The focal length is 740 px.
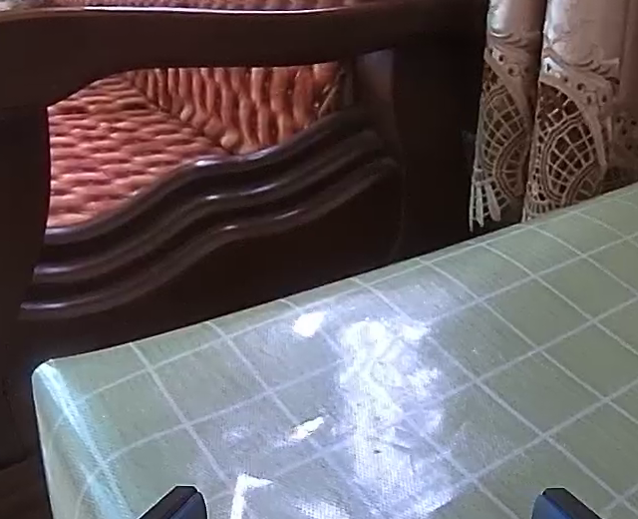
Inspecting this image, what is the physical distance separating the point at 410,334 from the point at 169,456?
0.110m

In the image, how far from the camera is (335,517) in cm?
22.2

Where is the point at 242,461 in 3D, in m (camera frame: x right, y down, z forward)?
(-0.026, 0.068, 0.245)

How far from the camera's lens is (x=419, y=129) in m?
0.700

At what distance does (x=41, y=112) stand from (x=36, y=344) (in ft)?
0.626

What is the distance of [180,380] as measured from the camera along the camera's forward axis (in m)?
0.280

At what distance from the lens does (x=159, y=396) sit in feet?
0.896

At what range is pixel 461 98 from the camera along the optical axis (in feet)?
2.270

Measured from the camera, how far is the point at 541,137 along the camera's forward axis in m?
0.585

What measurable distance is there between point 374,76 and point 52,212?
33.3 cm

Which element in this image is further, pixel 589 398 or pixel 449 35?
pixel 449 35

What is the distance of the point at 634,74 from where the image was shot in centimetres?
56.6

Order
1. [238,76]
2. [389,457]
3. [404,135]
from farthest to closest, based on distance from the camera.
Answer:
1. [238,76]
2. [404,135]
3. [389,457]

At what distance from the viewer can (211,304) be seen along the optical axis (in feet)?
2.168

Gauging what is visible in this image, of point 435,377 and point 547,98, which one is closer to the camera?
point 435,377

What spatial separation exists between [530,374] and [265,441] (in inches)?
4.19

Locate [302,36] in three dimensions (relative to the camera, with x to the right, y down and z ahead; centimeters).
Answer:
(-1.5, -17.8, 57.8)

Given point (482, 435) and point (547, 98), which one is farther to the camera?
point (547, 98)

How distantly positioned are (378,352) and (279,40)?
35.2cm

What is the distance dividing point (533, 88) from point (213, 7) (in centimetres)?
26.9

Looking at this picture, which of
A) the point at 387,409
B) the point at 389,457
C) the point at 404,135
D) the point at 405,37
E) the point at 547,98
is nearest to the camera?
the point at 389,457

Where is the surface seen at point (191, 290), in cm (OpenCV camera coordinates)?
(-11.1, 2.7, 64.4)

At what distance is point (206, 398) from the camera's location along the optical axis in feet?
0.892
